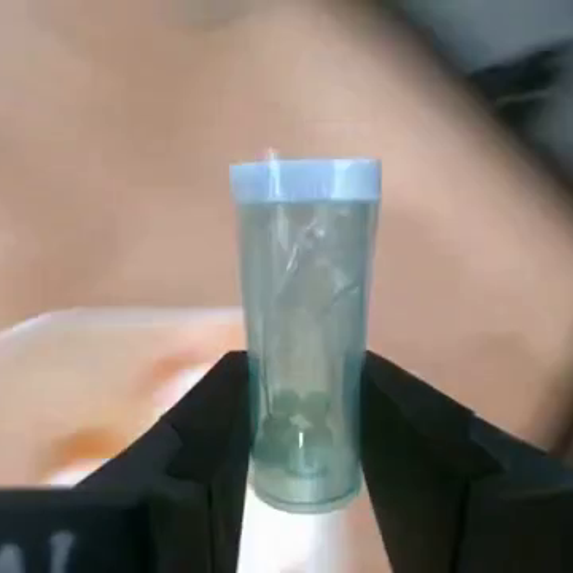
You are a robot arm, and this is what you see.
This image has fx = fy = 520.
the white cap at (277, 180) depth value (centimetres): 8.2
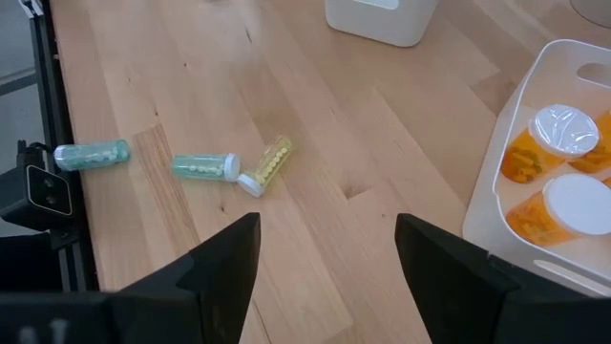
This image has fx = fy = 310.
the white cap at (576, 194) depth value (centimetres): 21.9
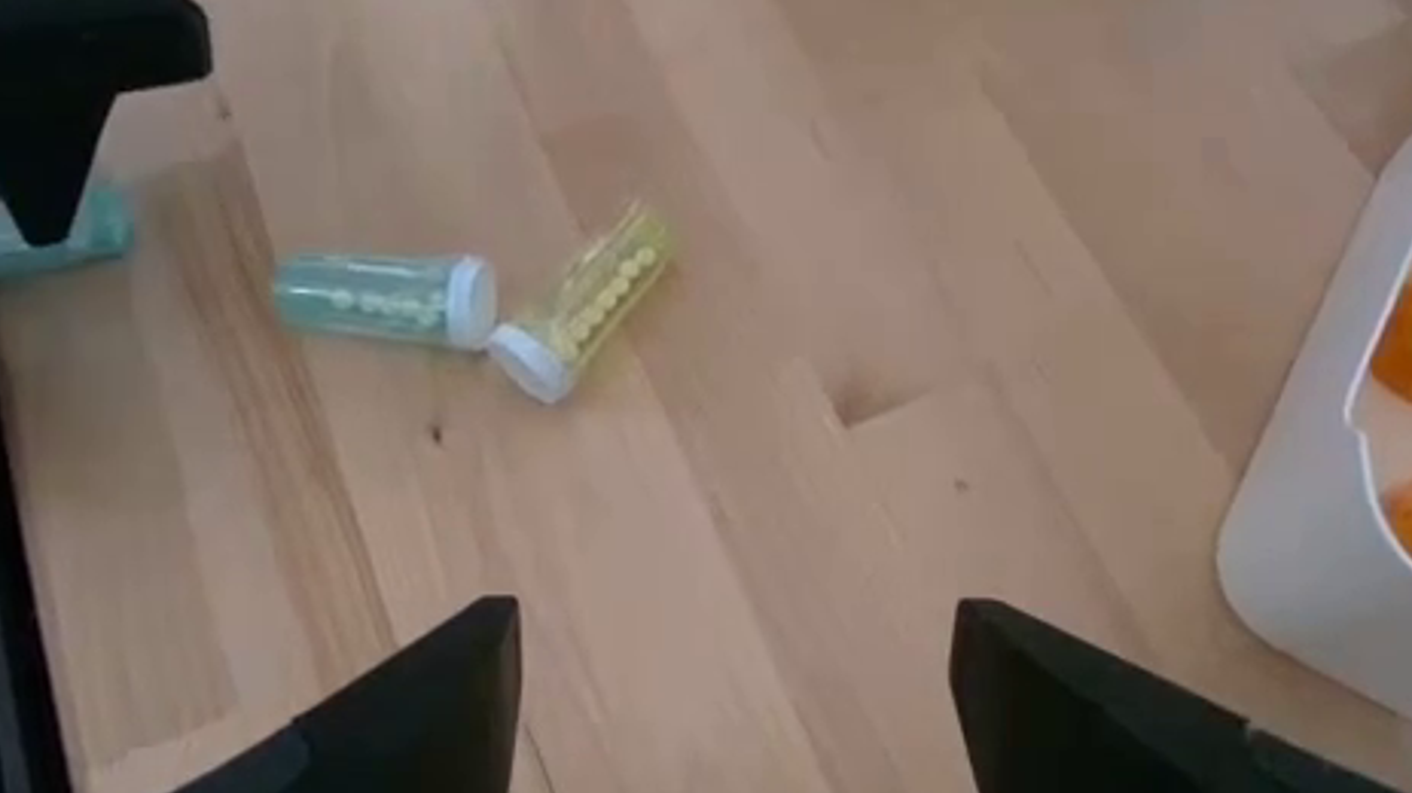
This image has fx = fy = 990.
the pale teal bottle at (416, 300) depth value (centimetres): 28.7
